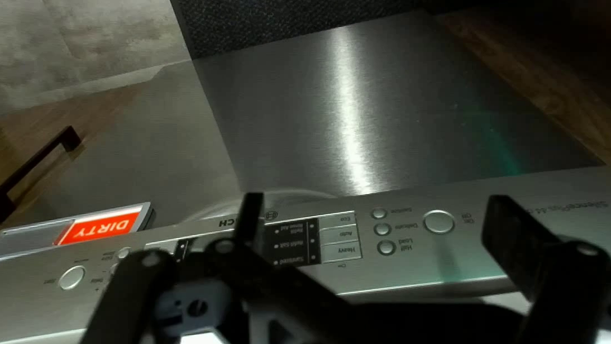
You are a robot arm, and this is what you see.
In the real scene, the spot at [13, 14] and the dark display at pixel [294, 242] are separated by 41.9 inches, point to point.
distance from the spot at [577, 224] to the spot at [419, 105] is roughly 9.5 inches
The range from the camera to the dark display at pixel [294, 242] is 12.5 inches.
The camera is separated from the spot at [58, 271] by 13.9 inches.
